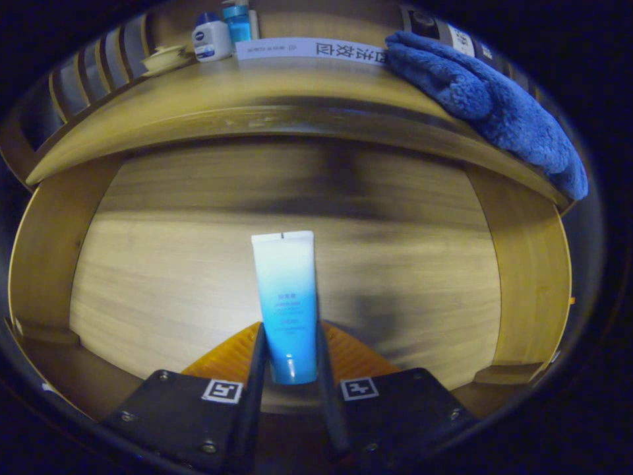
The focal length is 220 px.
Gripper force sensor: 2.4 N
> Work out how far the open wooden drawer seen at (x=175, y=277) is from point (x=122, y=319). Round it. Reply in plain English.
The estimated distance from point (x=122, y=319) to the open wooden drawer seen at (x=175, y=277) is 9 cm.
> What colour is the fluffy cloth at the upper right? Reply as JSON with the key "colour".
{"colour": "blue"}
> What's the distance from my viewpoint to the open wooden drawer seen at (x=175, y=277)? Round it. Reply in plain English.
Looking through the camera, the open wooden drawer seen at (x=175, y=277) is about 16 cm away.
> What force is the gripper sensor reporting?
The gripper force sensor reports 2.4 N.
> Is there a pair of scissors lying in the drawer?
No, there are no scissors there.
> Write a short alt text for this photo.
A robot gripper reaches into an open wooden drawer around a white and blue squeeze tube.
